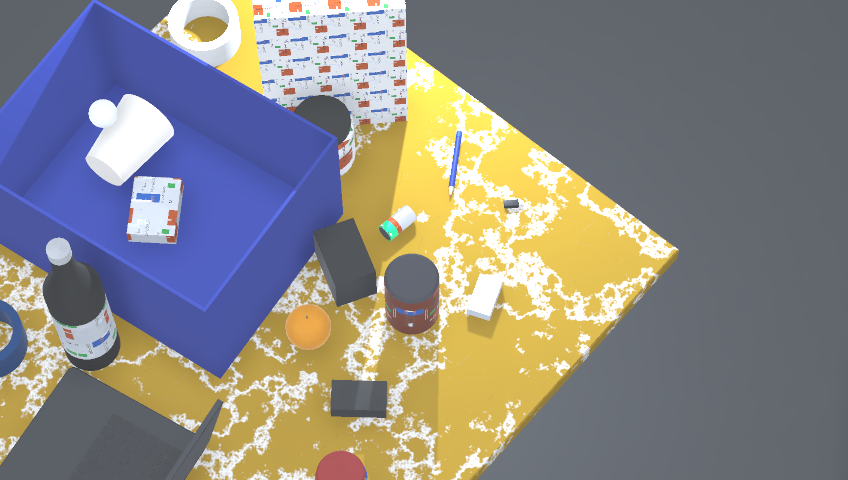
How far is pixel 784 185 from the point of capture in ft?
12.71

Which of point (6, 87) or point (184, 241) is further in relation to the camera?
point (6, 87)

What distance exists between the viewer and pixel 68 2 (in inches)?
159.56

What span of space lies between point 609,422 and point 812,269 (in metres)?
0.49

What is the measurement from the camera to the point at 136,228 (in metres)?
2.88

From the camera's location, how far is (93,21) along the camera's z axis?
2.85 meters

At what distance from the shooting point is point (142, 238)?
2.89 metres

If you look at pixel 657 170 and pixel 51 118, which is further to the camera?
pixel 657 170

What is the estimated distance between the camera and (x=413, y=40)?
158.04 inches

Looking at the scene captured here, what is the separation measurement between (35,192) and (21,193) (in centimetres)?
2.2

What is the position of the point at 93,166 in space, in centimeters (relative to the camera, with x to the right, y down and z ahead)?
(-46.5, -10.3, 290.9)

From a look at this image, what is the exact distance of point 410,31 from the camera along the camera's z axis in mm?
4023

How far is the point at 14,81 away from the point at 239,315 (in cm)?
140.4

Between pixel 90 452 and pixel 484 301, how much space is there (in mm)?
570

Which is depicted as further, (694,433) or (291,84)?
(694,433)

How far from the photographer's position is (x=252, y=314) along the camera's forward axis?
279.0 cm

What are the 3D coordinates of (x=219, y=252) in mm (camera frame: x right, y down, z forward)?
(-286, 17, 2892)
